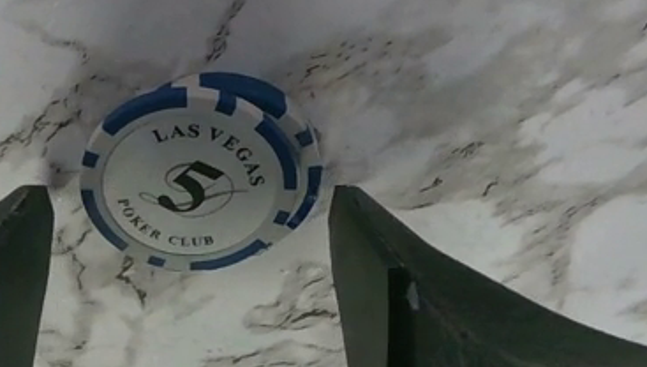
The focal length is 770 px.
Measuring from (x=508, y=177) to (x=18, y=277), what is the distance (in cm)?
9.8

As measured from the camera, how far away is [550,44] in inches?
5.76

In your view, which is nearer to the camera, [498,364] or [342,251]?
[498,364]

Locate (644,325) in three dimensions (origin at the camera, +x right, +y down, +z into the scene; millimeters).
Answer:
(75, 33, 195)

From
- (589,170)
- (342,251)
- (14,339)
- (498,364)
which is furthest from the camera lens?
(589,170)

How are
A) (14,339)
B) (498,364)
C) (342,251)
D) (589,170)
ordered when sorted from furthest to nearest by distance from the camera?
(589,170), (342,251), (14,339), (498,364)

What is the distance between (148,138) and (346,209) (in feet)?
0.13

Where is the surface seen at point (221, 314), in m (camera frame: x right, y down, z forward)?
(-0.024, 0.030, 0.178)

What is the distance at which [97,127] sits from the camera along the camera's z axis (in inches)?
5.67

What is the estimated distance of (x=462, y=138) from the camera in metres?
0.16

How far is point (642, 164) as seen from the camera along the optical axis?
16.6 cm

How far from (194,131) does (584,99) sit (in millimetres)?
75

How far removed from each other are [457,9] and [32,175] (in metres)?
0.09

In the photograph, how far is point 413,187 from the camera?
0.16m

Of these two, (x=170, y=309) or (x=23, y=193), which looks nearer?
(x=23, y=193)

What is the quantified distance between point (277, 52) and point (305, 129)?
1.7 cm

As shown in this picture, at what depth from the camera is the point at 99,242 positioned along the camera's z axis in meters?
0.16

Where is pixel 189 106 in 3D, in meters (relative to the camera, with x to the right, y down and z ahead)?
(-0.025, -0.014, 0.138)

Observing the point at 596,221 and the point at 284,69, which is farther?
the point at 596,221

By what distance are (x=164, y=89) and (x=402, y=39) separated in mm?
45

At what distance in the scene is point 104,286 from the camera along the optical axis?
0.17 meters

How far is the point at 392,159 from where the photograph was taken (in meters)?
0.16

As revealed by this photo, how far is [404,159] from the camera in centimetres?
15.8
